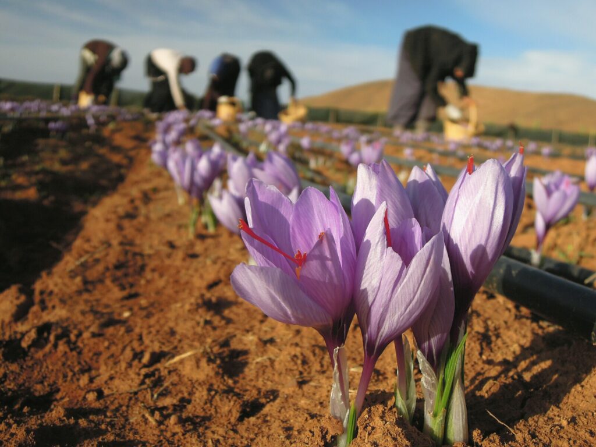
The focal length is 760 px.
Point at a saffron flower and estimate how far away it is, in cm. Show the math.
Position in the image: (300, 269)
Endpoints: (272, 187), (345, 419)
Size in the image = sqrt((345 - 272)**2 + (419 - 187)**2) = 243 px
Actual size ~ 8.6 cm
Depth = focal length * actual size / size in the image = 760 * 8.6 / 243 = 26.9 cm
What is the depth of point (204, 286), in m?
0.490
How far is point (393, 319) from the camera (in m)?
0.264
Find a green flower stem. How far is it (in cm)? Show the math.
Position in the image: (194, 219)
Endpoints: (190, 238), (197, 201)
Size in the image = sqrt((197 - 190)**2 + (238 - 201)**2) = 38 px
Actual size ~ 3.0 cm
Depth = focal length * actual size / size in the image = 760 * 3.0 / 38 = 60.0 cm
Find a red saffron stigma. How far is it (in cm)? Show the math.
Position in the image: (254, 235)
Endpoints: (238, 224), (302, 263)
Size in the image = sqrt((302 - 238)**2 + (263 - 224)**2) = 75 px
Actual size ~ 2.6 cm
Depth = focal length * actual size / size in the image = 760 * 2.6 / 75 = 26.3 cm
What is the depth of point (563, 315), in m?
0.340
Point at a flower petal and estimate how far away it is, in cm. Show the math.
Position in the image: (476, 227)
Endpoints: (458, 312), (490, 159)
Size in the image = sqrt((490 - 458)**2 + (312 - 159)**2) = 156 px
Actual size ~ 5.5 cm
Depth = focal length * actual size / size in the image = 760 * 5.5 / 156 = 26.8 cm
